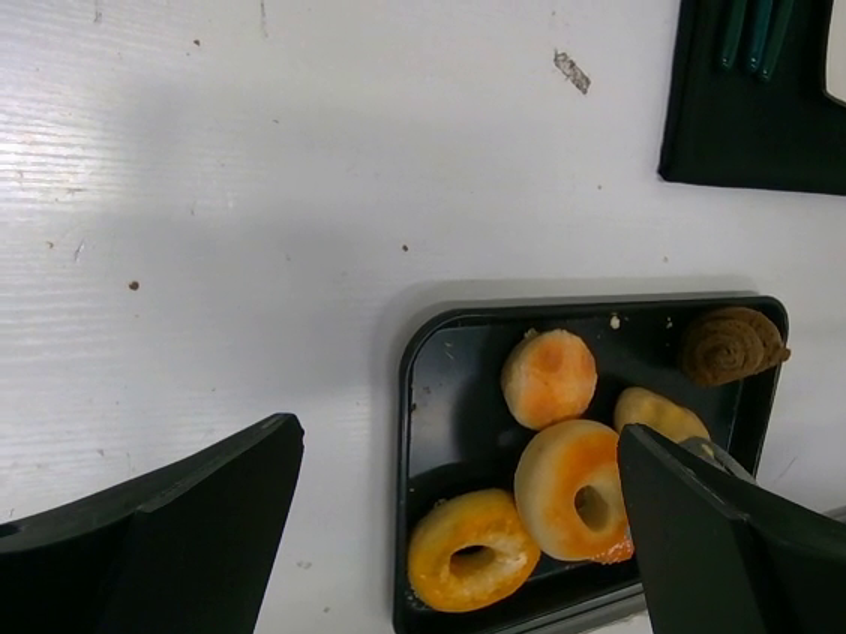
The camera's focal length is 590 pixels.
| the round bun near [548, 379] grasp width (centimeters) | 6 |
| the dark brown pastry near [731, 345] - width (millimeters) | 74 |
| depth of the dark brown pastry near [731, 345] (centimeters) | 42 |
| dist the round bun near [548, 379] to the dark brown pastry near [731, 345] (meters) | 0.15 |
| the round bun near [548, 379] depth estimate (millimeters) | 362 |
